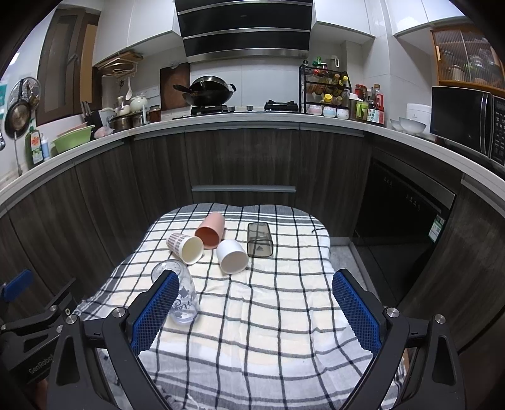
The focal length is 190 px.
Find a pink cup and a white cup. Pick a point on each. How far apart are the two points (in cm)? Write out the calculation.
Pink cup: pixel (211, 229), depth ≈ 51.8 cm
White cup: pixel (232, 256), depth ≈ 42.5 cm
Difference across the image ≈ 8.7 cm
Depth difference = 51.8 - 42.5 = 9.3 cm
Distance = √(difference across the image² + depth difference²) = √(8.7² + 9.3²) = 12.7 cm
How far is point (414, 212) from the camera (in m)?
0.545
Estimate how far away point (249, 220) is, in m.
0.653
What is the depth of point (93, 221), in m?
0.699
